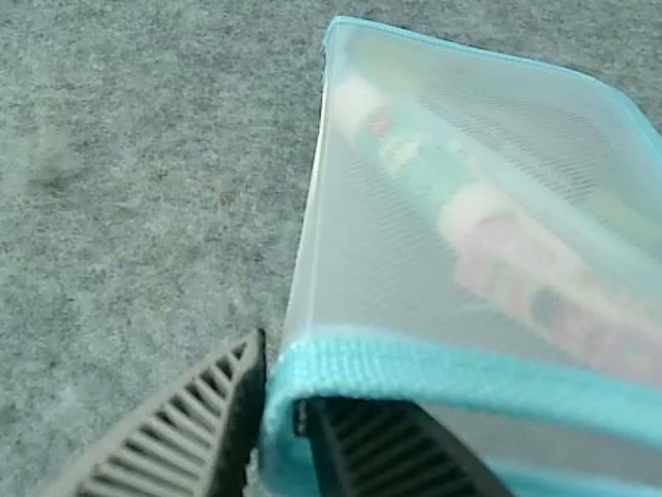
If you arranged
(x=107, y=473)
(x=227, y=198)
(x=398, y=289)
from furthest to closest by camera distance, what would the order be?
(x=227, y=198) → (x=398, y=289) → (x=107, y=473)

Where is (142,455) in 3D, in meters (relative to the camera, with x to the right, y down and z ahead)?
(-0.027, 0.030, 0.093)

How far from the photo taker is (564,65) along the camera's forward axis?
0.816 feet

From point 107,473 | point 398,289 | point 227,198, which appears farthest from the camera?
point 227,198

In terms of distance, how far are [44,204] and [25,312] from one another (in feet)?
0.128

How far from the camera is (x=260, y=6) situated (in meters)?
0.264

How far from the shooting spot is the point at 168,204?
224 mm

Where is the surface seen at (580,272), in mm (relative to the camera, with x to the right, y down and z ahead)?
(76, 7, 197)

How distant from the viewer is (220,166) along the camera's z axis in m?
0.231

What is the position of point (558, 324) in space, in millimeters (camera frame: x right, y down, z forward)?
(66, 22, 188)

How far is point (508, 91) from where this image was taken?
23.7cm

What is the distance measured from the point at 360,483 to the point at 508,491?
2.0 cm

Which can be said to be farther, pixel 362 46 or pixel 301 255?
pixel 362 46

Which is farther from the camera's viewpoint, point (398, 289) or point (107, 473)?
point (398, 289)

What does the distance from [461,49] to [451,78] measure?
1.8 centimetres

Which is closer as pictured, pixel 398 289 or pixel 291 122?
pixel 398 289

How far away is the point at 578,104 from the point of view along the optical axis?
0.782 feet

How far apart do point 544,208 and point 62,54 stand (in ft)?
0.614

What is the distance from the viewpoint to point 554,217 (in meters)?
0.207

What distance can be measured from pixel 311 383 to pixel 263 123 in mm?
151

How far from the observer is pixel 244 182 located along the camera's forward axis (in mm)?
228

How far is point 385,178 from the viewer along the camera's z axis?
210 mm

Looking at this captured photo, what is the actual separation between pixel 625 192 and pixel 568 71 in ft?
0.179
